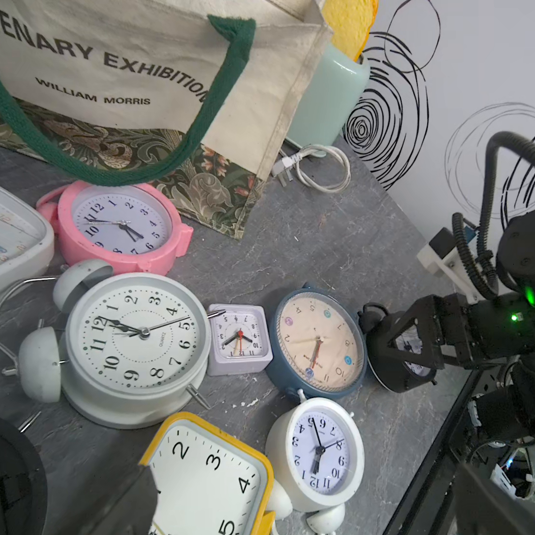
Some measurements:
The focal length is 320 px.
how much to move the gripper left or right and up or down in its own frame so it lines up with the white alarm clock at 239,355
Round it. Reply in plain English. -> Move the gripper 0.06 m to the left and 0.10 m down.
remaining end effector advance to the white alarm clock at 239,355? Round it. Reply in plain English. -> Roughly 0.19 m ahead of the tips.
